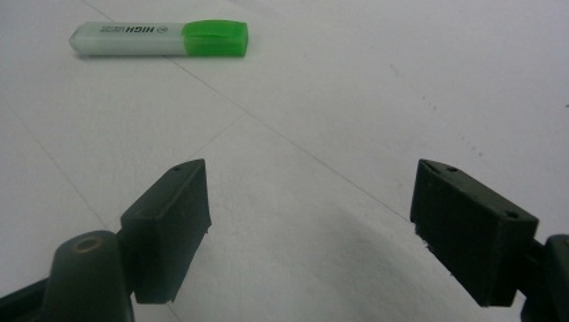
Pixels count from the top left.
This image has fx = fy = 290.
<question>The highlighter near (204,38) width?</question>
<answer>The physical width of the highlighter near (204,38) comes out to 2.2 centimetres.</answer>
